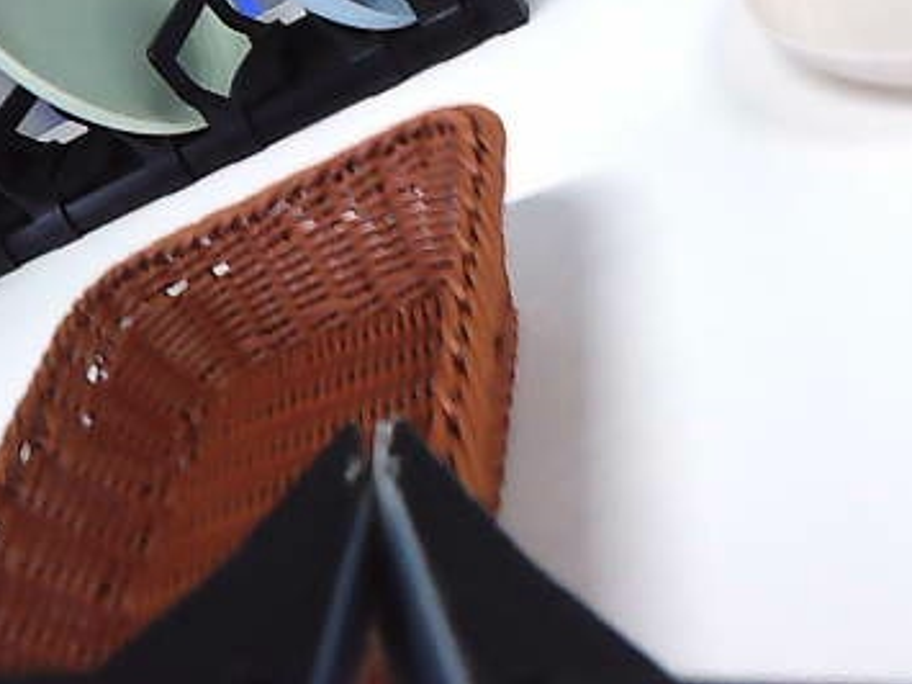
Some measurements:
> Relative to the TCP, is the basket near 335,299 off to the right?
a: No b: Yes
a
> how far forward must the claw go to be level with the basket near 335,299
a: 61.9 cm b: 13.4 cm c: 28.8 cm
c
